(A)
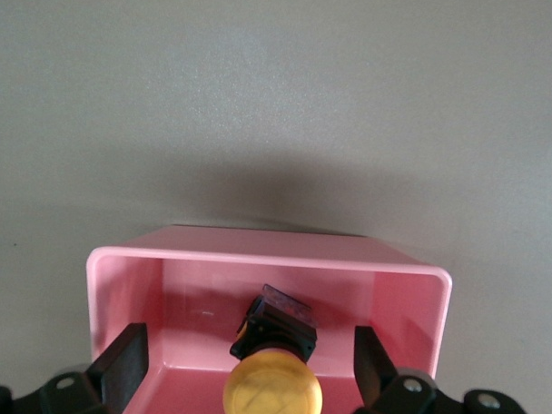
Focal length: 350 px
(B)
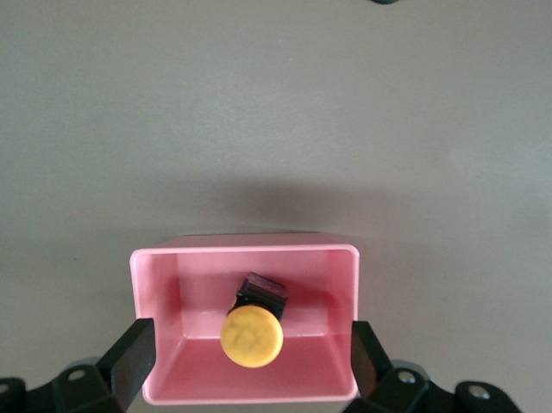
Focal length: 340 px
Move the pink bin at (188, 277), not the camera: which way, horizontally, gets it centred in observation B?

Right.

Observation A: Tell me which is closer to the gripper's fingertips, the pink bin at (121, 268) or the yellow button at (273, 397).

The yellow button.

